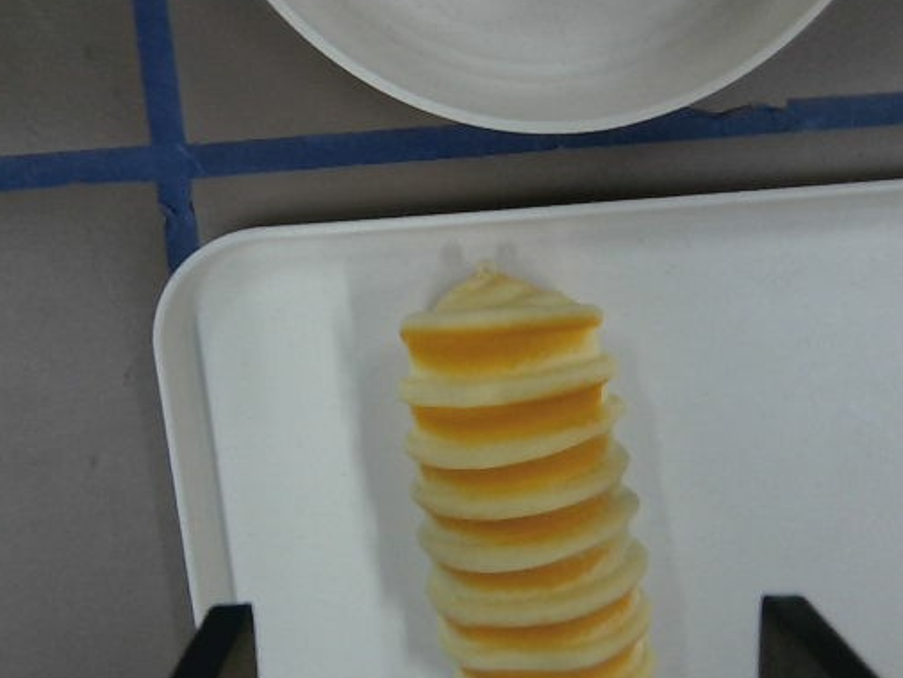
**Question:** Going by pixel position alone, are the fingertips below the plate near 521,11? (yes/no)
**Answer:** Yes.

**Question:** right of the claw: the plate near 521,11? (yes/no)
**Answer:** Yes.

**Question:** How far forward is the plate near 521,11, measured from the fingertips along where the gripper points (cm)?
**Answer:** 9.2

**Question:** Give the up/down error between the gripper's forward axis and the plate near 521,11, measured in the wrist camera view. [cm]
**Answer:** up: 14.0

